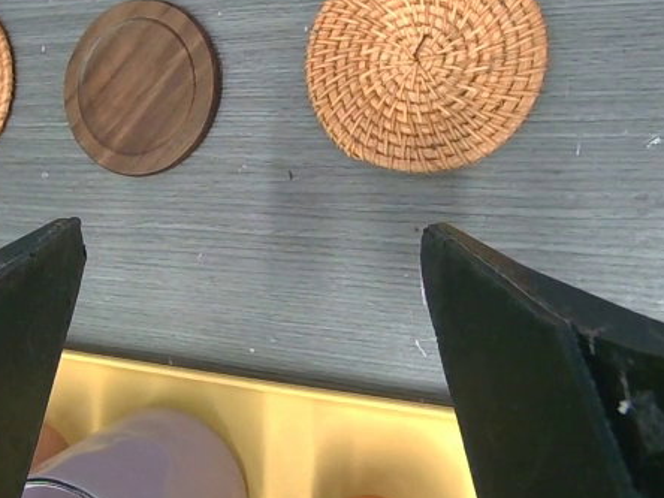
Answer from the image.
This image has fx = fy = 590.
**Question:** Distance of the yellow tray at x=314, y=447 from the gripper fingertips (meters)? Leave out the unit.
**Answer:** 0.158

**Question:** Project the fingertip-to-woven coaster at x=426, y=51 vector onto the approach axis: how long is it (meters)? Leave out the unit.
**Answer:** 0.112

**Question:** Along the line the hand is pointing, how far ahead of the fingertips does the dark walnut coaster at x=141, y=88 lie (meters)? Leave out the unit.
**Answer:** 0.136

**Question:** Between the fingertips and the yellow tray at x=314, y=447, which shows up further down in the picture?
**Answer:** the yellow tray at x=314, y=447

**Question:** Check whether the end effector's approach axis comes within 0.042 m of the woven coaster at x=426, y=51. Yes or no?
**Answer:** no

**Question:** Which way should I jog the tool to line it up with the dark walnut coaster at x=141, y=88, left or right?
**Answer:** left

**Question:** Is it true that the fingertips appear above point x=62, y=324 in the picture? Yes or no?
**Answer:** yes

